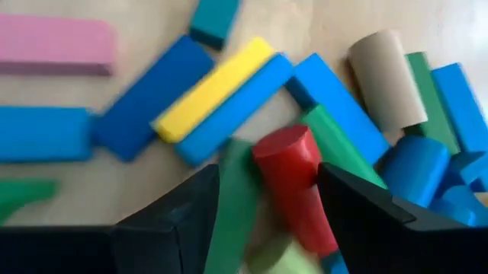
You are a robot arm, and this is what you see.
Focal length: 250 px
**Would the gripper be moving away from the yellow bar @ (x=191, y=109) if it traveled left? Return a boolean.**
False

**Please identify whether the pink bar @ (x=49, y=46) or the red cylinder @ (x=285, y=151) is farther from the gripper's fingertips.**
pink bar

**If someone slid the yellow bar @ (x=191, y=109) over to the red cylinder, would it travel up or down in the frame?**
down

